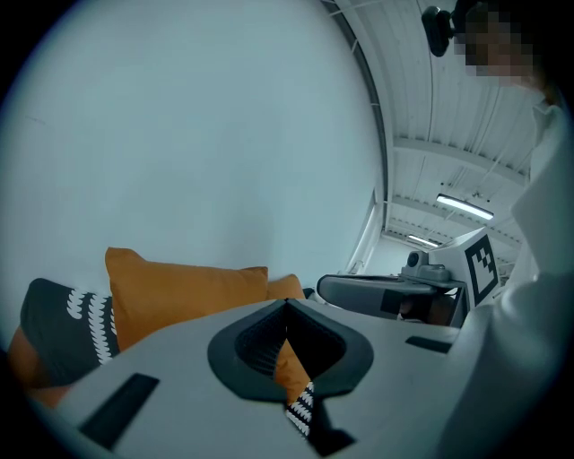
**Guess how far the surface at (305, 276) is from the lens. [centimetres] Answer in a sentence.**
The distance between the lens and the surface at (305, 276) is 95 cm.

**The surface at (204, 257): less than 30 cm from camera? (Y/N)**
N

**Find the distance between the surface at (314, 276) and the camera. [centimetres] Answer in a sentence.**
The surface at (314, 276) has a depth from the camera of 107 cm.

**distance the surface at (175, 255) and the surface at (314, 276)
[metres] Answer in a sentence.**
The real-world distance between the surface at (175, 255) and the surface at (314, 276) is approximately 0.98 m.

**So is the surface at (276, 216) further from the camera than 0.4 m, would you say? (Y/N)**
Y

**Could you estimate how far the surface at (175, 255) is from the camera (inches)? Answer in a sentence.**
The camera sees the surface at (175, 255) at a depth of 13 in.

